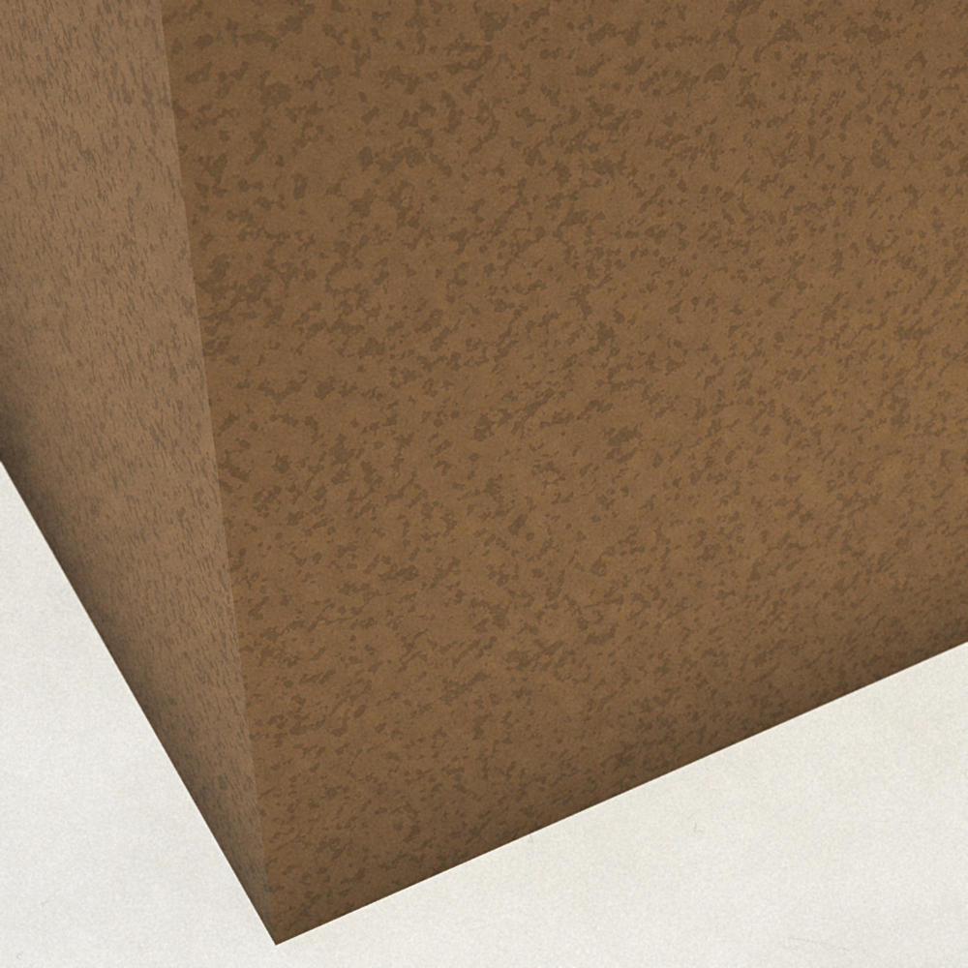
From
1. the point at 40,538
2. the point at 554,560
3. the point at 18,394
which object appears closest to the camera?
the point at 554,560

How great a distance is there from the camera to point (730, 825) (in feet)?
1.18

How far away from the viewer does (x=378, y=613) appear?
30.0 cm

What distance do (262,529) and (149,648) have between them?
0.294 feet

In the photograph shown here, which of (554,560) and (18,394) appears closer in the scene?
(554,560)

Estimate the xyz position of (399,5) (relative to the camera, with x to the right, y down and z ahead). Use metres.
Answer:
(-0.011, -0.065, 0.238)

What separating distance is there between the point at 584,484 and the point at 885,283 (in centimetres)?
6.7

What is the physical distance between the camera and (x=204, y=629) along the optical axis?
1.006 ft

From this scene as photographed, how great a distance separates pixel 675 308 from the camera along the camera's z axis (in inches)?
11.64

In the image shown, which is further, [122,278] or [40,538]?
[40,538]

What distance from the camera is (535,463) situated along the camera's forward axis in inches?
11.78

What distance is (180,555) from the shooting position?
1.002ft

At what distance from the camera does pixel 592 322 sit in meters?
0.29

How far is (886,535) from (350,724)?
0.12 meters

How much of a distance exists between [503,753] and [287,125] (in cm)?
14.5

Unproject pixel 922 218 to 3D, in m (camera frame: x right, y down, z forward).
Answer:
(0.078, -0.047, 0.314)

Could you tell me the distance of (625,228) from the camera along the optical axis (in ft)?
0.92

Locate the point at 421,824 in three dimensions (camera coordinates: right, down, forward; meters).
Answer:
(-0.012, 0.065, 0.338)

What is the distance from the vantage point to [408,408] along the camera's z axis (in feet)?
0.91

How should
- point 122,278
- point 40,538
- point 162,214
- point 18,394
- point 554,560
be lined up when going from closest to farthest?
point 162,214 < point 122,278 < point 554,560 < point 18,394 < point 40,538

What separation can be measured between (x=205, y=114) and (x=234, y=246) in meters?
0.02

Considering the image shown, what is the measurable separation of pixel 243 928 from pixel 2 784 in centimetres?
6.6

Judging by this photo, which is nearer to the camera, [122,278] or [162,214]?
[162,214]
